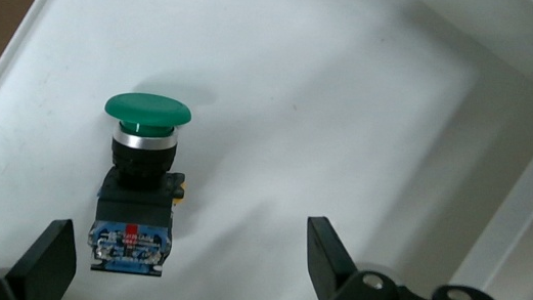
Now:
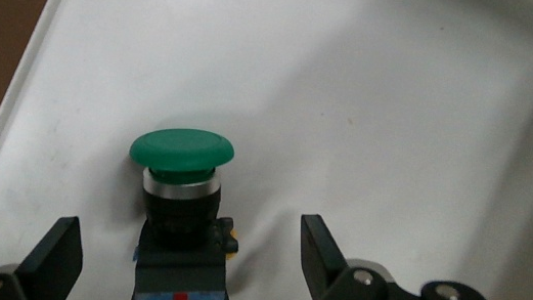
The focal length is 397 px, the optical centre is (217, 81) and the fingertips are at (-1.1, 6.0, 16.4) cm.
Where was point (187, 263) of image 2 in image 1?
[140, 202]
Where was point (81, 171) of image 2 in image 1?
[63, 118]
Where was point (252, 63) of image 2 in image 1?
[218, 48]
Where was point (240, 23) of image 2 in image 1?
[213, 13]
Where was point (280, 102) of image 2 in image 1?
[237, 83]
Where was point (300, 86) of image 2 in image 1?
[256, 72]
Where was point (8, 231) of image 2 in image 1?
out of view
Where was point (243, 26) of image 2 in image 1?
[216, 16]
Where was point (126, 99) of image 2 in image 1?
[108, 63]
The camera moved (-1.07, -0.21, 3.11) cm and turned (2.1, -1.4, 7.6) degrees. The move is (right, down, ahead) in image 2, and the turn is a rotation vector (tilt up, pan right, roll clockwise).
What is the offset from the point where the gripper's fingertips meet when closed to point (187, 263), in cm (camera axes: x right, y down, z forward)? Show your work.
In image 1: (140, 202)
Lens distortion: small
Without the rotation = (140, 202) rotated by (-2.1, 1.4, -7.6) degrees = (167, 226)
Disparity in y = 226 − 263 = -37 px
Pixels from centre = 226 − 81 = 145 px
Depth = (focal length × move down − pixels from centre × move ahead) / disparity = (397 × (-0.21) − 145 × 3.11) / (-37) = (-83.37 − 450.95) / (-37) = -534.32 / (-37) = 14.4 cm
Right of the camera = (x − centre x) × depth / focal length = (187 − 217) × 14.4 / 397 = -1.1 cm
Down from the camera = (y − centre y) × depth / focal length = (263 − 81) × 14.4 / 397 = 6.6 cm
From the fingertips = (right, down, depth) − fingertips = (-1.1, 6.6, 14.4) − (-1.1, 6.0, 16.4) = (0.0, 0.6, -2.0) cm
Would the fingertips close on that exact spot? yes
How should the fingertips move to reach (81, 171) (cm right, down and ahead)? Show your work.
In image 1: (63, 118)
Lens distortion: small
Without the rotation = (63, 118) rotated by (-2.1, 1.4, -7.6) degrees = (80, 152)
Disparity in y = 152 − 171 = -19 px
Pixels from centre = 152 − 81 = 71 px
Depth = (focal length × move down − pixels from centre × move ahead) / disparity = (397 × (-0.21) − 71 × 3.11) / (-19) = (-83.37 − 220.81) / (-19) = -304.18 / (-19) = 16.0 cm
Right of the camera = (x − centre x) × depth / focal length = (81 − 217) × 16.0 / 397 = -5.5 cm
Down from the camera = (y − centre y) × depth / focal length = (171 − 81) × 16.0 / 397 = 3.6 cm
From the fingertips = (right, down, depth) − fingertips = (-5.5, 3.6, 16.0) − (-1.1, 6.0, 16.4) = (-4.4, -2.4, -0.4) cm
Would the fingertips close on that exact spot? no
